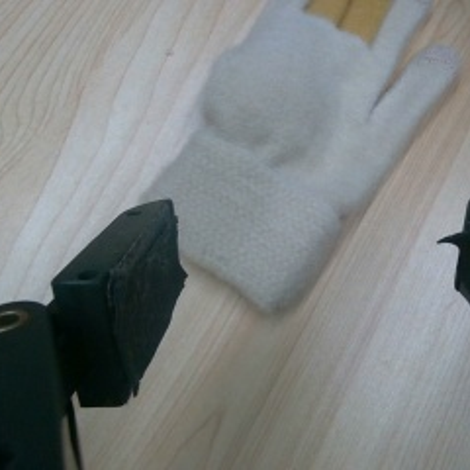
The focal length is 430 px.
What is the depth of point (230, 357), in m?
0.172
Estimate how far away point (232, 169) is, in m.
0.172
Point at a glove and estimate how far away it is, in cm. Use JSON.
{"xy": [296, 145], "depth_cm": 18.7}
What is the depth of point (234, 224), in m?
0.170
